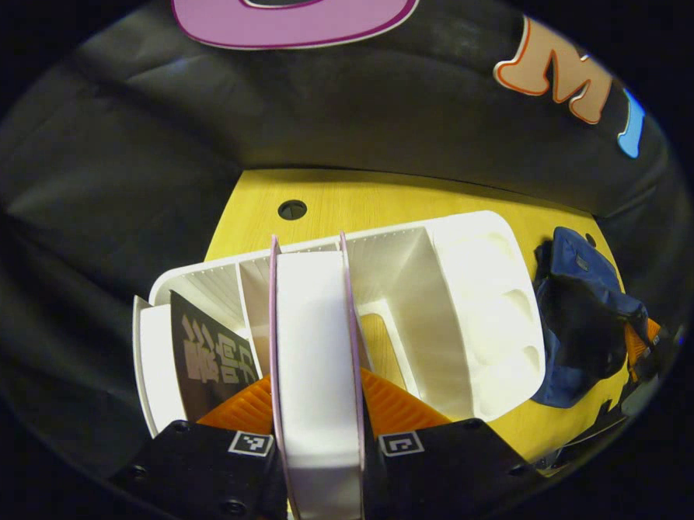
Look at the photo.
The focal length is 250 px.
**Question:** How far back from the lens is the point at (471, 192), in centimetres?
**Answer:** Approximately 50.9 cm.

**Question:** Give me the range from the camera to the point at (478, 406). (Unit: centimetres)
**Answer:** Approximately 16.5 cm.

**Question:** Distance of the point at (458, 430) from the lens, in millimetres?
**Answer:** Depth: 63 mm.

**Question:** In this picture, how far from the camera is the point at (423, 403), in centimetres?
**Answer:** 9.3 cm, roughly.

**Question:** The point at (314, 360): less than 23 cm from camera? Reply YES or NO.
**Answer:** YES

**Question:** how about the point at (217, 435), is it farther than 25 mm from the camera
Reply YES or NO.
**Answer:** YES

